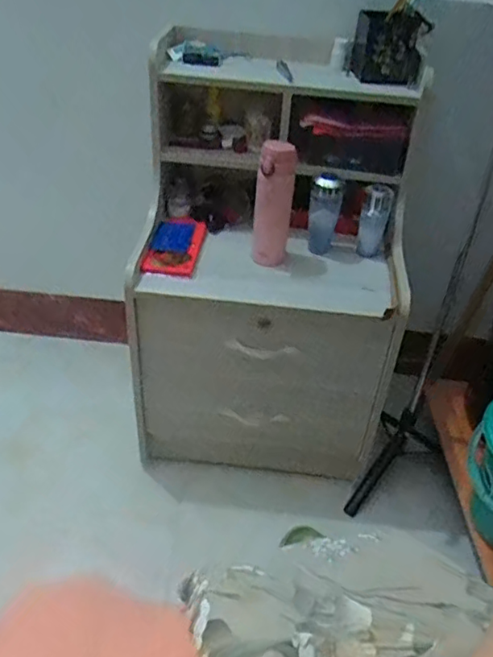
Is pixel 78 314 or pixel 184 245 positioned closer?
pixel 184 245

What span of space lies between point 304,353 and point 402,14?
60.9 centimetres

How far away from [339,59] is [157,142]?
38.2cm

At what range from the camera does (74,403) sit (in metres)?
1.511

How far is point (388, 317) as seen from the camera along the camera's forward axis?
100.2 centimetres

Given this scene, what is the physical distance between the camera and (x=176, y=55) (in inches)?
43.10

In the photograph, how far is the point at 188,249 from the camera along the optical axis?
1118 mm

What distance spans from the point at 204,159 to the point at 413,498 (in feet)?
2.742

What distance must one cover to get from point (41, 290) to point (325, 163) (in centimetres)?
89.8

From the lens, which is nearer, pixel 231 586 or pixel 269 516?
pixel 231 586

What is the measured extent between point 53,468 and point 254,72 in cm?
92.7

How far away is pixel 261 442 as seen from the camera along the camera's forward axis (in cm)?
123.3

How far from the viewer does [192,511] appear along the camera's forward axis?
1.258 metres

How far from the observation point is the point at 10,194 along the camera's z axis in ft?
4.679

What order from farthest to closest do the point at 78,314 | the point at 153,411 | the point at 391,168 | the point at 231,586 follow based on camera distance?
the point at 78,314, the point at 153,411, the point at 391,168, the point at 231,586

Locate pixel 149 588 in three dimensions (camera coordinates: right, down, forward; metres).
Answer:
(-0.199, 0.532, 1.210)

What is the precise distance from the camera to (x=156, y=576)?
1223mm

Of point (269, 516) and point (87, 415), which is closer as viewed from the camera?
point (269, 516)

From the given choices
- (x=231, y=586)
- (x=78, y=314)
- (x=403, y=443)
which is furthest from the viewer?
(x=78, y=314)

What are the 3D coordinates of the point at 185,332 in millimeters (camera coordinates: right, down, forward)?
(-112, 8, 1081)

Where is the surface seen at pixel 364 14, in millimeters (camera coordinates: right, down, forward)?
(211, -560, 1041)

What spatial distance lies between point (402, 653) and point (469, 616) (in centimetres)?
8.5

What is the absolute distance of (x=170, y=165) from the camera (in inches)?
46.41
